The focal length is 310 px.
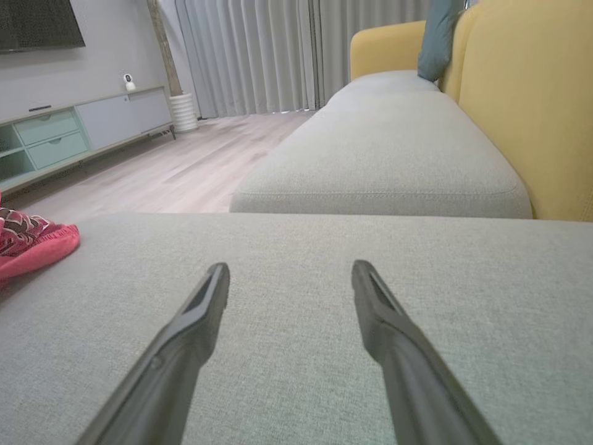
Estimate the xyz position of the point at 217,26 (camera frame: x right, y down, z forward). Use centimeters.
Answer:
(-89.9, -222.8, 357.1)

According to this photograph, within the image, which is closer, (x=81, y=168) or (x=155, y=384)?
(x=155, y=384)

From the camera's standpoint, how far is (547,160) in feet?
1.651

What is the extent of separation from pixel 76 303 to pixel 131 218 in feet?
0.767

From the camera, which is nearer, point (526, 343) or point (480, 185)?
point (526, 343)

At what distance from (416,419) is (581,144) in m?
0.539

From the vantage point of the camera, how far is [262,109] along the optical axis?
152.44 inches

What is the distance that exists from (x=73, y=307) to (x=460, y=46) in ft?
5.448

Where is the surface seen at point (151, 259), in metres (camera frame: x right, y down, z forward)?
(-0.166, 0.042, 0.339)

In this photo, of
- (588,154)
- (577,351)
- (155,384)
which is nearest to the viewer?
(155,384)

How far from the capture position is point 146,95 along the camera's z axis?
2.747 metres

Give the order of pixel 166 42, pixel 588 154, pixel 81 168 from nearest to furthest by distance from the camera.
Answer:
1. pixel 588 154
2. pixel 81 168
3. pixel 166 42

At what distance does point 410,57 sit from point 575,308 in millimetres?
2616

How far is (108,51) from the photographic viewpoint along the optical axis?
8.999 feet

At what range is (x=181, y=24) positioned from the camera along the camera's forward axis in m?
3.651

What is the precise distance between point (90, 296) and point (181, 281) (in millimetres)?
95

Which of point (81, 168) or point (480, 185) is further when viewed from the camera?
point (81, 168)

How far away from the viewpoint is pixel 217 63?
3.767m

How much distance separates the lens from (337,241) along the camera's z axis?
0.326 meters

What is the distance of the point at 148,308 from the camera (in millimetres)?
261

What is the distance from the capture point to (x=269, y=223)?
398mm

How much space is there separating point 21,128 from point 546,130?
97.28 inches

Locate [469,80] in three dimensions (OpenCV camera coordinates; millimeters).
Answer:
(624, -510, 1143)
